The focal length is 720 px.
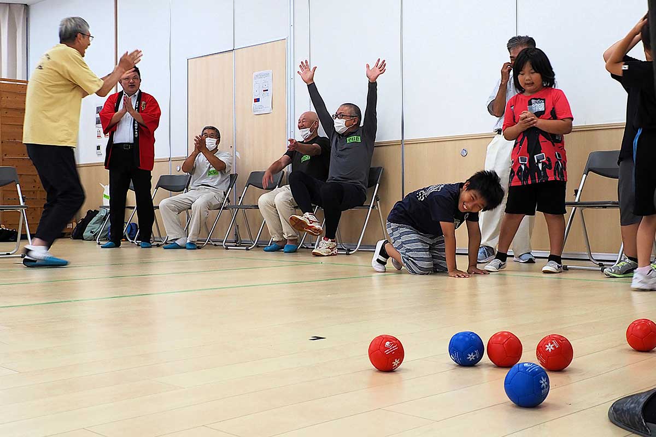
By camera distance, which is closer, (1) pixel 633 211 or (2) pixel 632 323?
(2) pixel 632 323

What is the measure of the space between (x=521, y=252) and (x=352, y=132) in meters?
1.90

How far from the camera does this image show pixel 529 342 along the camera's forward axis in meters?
1.94

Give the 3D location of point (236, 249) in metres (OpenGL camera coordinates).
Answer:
(-0.86, -0.30, -6.75)

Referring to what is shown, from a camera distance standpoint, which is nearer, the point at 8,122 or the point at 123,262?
the point at 123,262

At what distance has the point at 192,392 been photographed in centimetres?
142

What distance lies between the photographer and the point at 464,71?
18.8 ft

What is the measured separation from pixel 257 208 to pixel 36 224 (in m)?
4.13

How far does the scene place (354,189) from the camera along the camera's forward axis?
5977mm

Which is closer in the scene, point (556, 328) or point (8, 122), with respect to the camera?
point (556, 328)

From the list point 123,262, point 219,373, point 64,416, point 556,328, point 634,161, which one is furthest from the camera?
point 123,262

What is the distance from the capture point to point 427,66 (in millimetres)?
5988

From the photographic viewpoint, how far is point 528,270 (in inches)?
172

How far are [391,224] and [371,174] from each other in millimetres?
2189

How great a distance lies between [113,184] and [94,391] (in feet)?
18.8

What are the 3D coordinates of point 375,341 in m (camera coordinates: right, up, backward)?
(0.11, -0.28, -1.63)

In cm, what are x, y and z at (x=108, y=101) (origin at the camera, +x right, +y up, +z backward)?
(-219, 117, -716)

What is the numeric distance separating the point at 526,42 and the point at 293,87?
2.91 m

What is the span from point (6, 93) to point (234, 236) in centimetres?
387

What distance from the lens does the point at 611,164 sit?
4656 millimetres

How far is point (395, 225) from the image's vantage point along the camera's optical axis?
411cm

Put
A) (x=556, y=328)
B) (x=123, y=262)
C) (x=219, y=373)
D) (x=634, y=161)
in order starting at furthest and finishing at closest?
(x=123, y=262) → (x=634, y=161) → (x=556, y=328) → (x=219, y=373)

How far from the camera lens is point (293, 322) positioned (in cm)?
233
